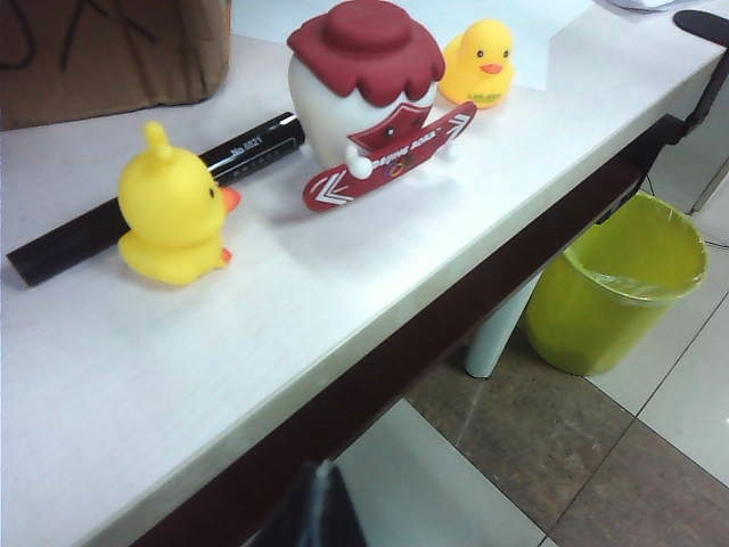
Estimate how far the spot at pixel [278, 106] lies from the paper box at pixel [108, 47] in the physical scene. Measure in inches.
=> 3.4 in
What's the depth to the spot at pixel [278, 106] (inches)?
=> 11.3 in
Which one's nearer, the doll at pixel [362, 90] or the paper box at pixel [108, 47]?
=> The doll
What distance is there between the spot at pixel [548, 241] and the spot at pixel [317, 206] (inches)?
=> 5.2 in
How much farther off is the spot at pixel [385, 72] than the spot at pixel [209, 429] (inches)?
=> 1.1 in
